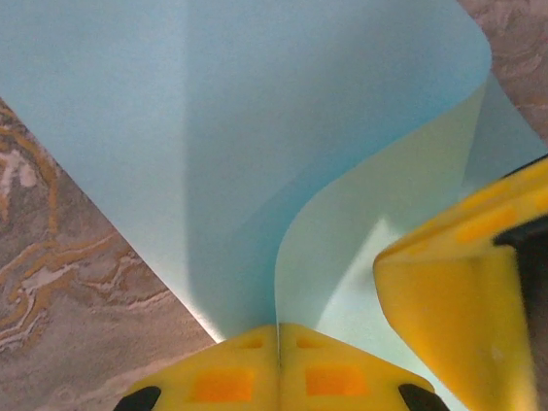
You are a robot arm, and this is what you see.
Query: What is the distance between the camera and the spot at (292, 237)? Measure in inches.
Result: Approximately 3.6 inches.
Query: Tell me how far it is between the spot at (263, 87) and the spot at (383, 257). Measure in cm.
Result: Straight line: 4.7 centimeters.
